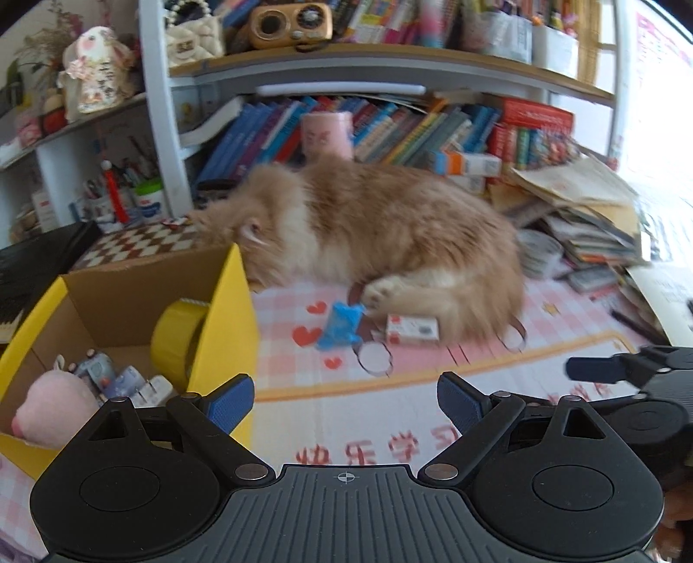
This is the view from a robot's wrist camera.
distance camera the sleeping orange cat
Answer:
about 378 mm
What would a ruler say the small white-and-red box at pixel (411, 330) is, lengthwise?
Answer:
about 58 mm
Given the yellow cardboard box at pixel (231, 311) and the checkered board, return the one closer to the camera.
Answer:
the yellow cardboard box
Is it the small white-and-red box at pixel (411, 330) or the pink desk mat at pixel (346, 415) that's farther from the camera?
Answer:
the small white-and-red box
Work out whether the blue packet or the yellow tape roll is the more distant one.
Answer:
the blue packet
